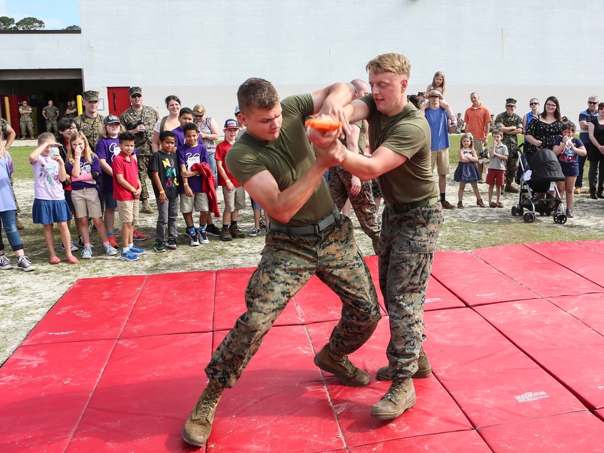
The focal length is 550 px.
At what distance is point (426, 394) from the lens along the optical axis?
3413 millimetres

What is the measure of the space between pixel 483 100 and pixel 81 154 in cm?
2213

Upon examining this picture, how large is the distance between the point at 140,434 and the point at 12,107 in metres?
27.7

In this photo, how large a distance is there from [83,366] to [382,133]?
2646 millimetres

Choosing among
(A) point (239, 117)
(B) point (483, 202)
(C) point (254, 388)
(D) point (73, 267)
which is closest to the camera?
(A) point (239, 117)

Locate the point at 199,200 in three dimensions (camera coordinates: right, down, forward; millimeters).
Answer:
(-1355, -341, 7280)

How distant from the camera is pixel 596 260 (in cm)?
588

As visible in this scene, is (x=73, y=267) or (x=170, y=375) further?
(x=73, y=267)

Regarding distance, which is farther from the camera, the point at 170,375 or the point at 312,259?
the point at 170,375

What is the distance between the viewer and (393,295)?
3.23 meters

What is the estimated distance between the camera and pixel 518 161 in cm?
918

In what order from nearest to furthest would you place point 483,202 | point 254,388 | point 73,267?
point 254,388 < point 73,267 < point 483,202

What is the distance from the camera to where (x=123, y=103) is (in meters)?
22.9

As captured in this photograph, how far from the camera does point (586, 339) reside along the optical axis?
13.3 feet

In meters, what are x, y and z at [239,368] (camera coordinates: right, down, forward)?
(-0.34, 0.78, 3.03)

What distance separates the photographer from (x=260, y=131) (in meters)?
2.89

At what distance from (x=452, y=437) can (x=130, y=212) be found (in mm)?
4833

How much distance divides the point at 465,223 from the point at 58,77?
2230 cm

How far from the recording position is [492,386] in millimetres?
3483

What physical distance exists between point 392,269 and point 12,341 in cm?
318

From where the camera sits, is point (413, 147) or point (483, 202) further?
point (483, 202)

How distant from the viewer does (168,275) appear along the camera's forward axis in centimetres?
588

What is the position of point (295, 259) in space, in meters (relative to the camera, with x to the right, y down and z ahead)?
(-0.04, 0.19, 3.09)
